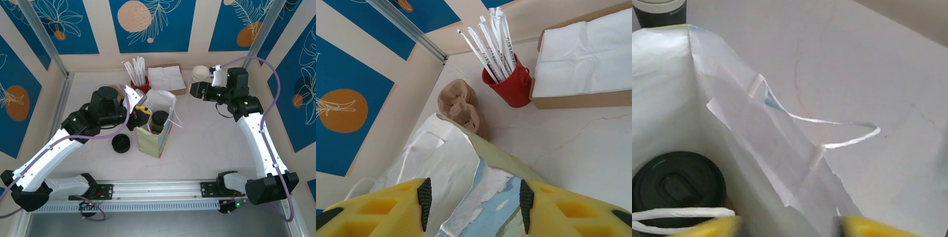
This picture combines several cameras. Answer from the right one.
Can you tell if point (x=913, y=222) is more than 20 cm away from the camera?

Yes

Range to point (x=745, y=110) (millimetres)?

242 mm or so.

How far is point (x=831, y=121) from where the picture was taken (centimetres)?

The depth is 54.0 cm.

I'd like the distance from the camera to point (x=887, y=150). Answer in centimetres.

Roughly 52.9 cm.

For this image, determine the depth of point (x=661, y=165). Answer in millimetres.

331 mm or so.

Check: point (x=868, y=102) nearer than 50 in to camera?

Yes

